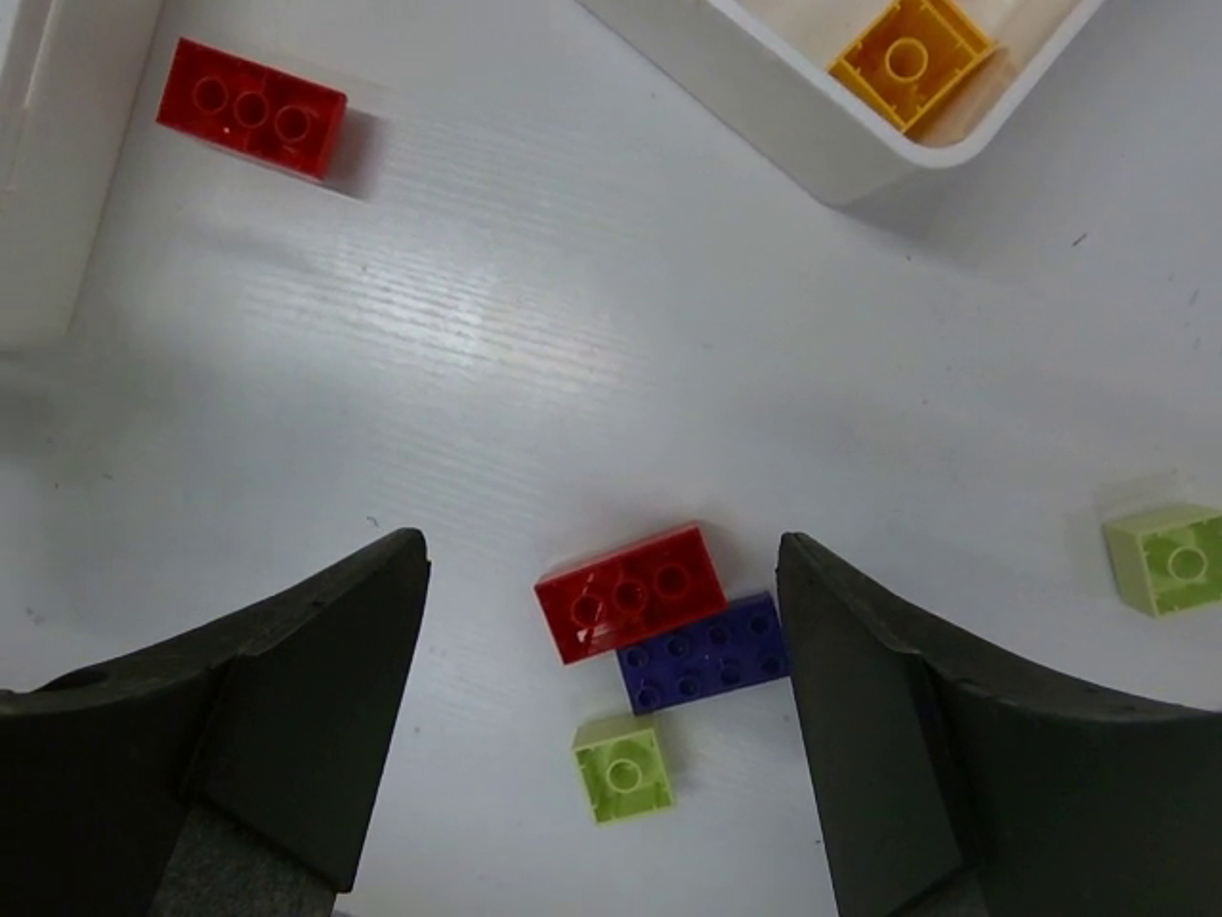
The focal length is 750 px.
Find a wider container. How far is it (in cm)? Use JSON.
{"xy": [753, 58], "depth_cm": 20.3}
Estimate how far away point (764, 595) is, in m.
0.284
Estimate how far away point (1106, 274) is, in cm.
27.3
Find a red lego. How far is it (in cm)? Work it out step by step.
Location: (226, 100)
Endpoints: (168, 80), (337, 139)
Size in the image = √((337 - 168)² + (139 - 80)²) = 179 px
Real size ≈ 6.5 cm
Distance = focal length · real size / size in the image = 750 · 6.5 / 179 = 27.2 cm
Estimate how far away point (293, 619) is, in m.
0.097
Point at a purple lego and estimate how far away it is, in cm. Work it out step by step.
Location: (732, 650)
Endpoints: (694, 623), (712, 693)
Size in the image = √((712 - 694)² + (693 - 623)²) = 72 px
Real size ≈ 2.8 cm
Distance = focal length · real size / size in the image = 750 · 2.8 / 72 = 29.2 cm
